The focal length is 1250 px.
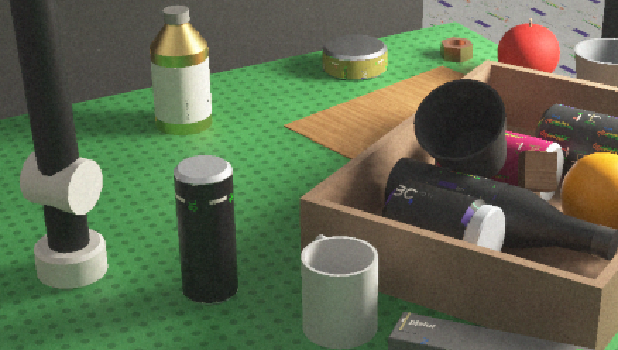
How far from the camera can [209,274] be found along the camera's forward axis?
44.93 inches

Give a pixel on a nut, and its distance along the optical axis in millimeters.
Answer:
(456, 50), 1664 millimeters

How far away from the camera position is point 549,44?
1.57 m

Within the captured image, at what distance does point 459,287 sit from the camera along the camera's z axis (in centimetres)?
111.8

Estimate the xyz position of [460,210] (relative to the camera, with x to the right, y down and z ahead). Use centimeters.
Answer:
(14.0, 3.3, 115.3)

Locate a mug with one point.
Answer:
(339,297)

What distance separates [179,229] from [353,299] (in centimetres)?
17.7

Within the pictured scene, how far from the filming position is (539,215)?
1.20 metres

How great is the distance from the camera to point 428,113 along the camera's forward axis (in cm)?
126.4

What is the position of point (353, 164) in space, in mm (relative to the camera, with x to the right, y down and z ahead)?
(44, -10, 1243)

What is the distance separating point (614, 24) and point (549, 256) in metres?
0.81

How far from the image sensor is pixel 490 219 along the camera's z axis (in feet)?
3.78

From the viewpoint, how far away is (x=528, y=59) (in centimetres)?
156.4

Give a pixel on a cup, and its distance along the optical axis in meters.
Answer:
(463,127), 1.304 meters

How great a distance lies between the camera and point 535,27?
1581 mm
